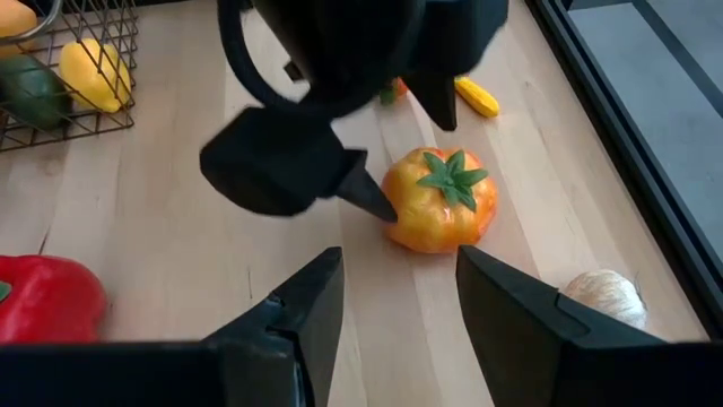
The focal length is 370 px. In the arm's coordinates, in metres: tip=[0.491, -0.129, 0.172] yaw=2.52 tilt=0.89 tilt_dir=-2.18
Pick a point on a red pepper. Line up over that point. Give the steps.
Red pepper: at (46, 296)
Spot straight below the gripper: (377, 352)
Offset right in the picture ~ -0.187 m
Offset up in the picture ~ 0.019 m
Picture right, in the arm's axes = (cos(yaw), sin(yaw)) = (cos(2.52), sin(2.52)) = (-0.813, 0.582)
Picture up, in the arm's axes = (-sin(yaw), cos(yaw)) = (-0.582, -0.813)
Move = offset right * picture right + offset up * picture up = -0.187 * (-0.813, 0.582) + 0.019 * (-0.582, -0.813) = (0.141, -0.124) m
New position = tip + move = (0.491, -0.129) + (0.141, -0.124) = (0.632, -0.253) m
Distance to move = sqrt(0.141**2 + (-0.124)**2) = 0.188 m
Lined up already (within 0.02 m)? 0.188 >= 0.02, so no
